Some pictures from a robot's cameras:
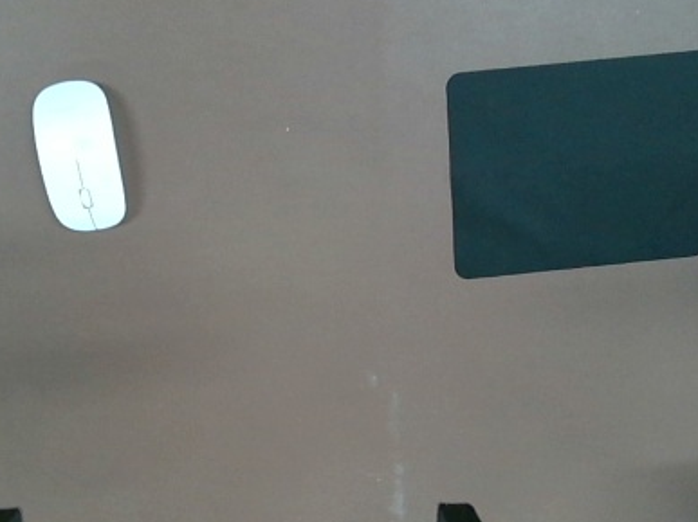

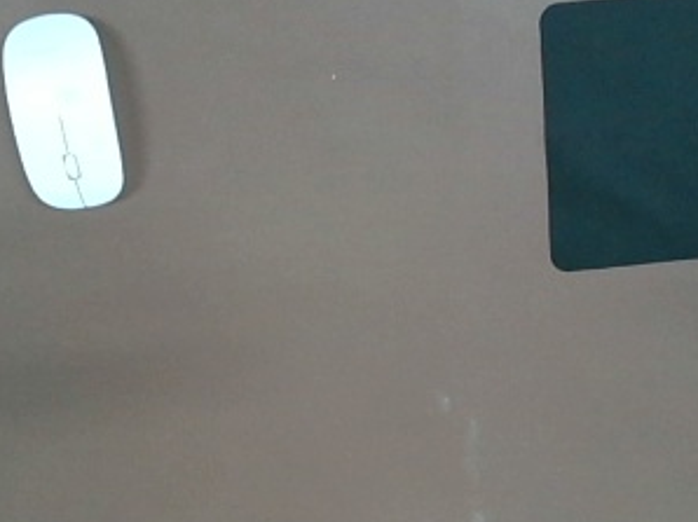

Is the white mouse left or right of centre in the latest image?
Left
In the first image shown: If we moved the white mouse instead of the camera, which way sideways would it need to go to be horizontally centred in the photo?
Right
